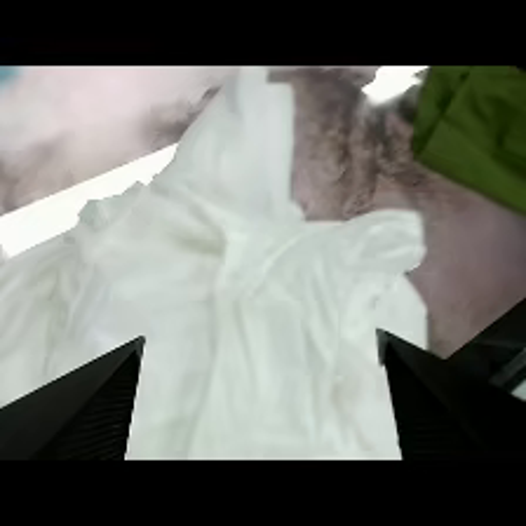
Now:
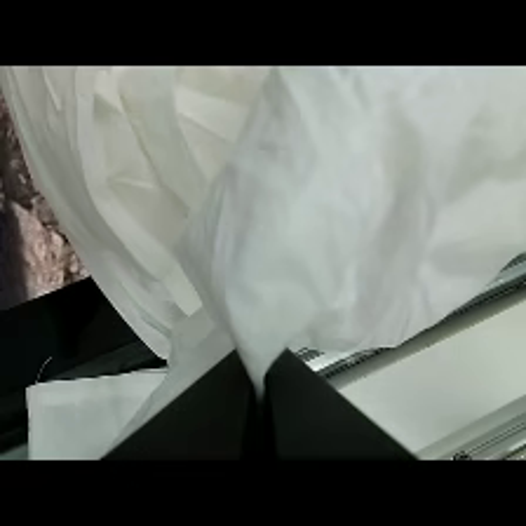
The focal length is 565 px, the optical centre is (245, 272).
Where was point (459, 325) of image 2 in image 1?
out of view
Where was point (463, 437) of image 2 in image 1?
out of view
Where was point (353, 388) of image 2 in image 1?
out of view
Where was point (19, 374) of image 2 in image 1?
out of view
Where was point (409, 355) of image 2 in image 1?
out of view
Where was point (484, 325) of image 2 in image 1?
out of view
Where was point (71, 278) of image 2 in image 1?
out of view
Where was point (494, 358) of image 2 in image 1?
out of view
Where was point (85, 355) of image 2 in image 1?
out of view
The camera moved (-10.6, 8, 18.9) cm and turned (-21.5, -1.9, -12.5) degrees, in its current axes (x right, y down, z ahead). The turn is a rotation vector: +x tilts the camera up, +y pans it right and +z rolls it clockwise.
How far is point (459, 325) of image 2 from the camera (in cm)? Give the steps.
Same point in image 1: out of view, so can't triangulate
Depth by eye ≈ 32.4 cm
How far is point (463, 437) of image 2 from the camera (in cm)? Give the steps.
Same point in image 1: out of view, so can't triangulate
Depth by eye ≈ 33.2 cm
